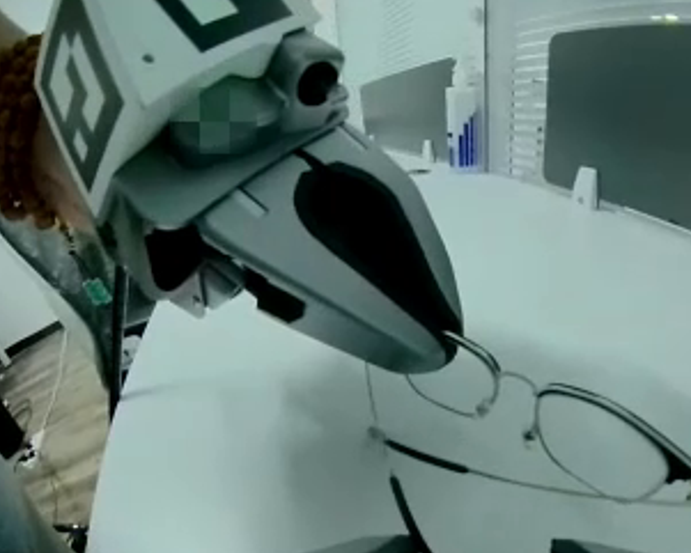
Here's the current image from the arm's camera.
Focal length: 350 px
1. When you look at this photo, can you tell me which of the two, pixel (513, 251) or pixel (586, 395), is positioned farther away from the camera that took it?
pixel (513, 251)
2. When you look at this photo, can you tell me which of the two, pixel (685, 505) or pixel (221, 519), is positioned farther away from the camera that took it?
pixel (221, 519)
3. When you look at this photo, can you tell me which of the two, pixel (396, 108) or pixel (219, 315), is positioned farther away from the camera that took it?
pixel (396, 108)
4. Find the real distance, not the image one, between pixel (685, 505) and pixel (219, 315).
0.389 m
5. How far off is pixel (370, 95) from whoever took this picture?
1.301 m
